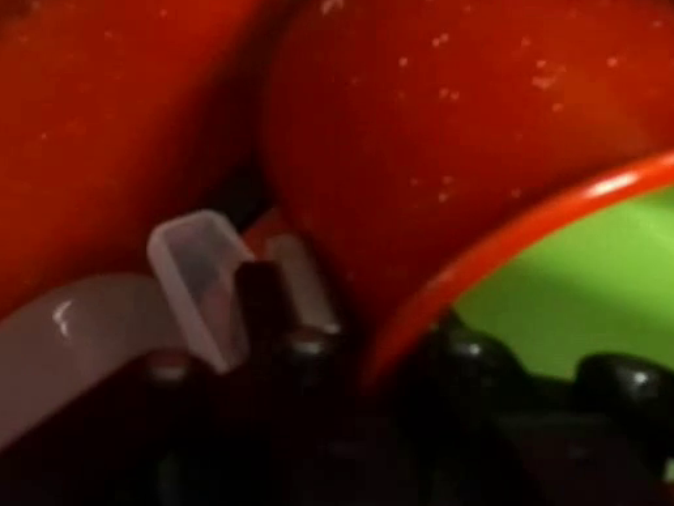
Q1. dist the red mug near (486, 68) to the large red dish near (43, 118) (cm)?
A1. It's about 8.1cm.

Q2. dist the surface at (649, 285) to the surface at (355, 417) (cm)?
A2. It's about 6.2cm.

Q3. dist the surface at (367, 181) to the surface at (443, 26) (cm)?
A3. It's about 3.0cm.

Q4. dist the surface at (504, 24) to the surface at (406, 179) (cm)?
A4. It's about 3.2cm.

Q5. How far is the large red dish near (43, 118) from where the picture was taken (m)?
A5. Close to 0.176m.

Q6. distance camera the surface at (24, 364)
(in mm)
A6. 203mm or so.

